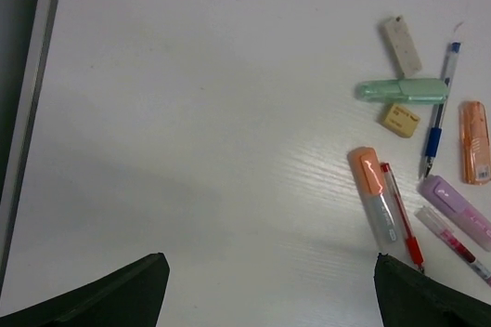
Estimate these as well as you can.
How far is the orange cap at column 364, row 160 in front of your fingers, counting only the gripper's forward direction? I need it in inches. ~7 inches
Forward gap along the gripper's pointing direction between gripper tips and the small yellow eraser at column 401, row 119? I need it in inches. ~8 inches
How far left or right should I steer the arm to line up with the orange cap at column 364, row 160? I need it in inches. right: 3 inches
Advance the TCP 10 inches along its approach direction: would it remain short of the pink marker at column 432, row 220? no
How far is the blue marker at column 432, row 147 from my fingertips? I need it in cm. ~28 centimetres
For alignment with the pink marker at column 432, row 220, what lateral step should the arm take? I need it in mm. right: 165 millimetres
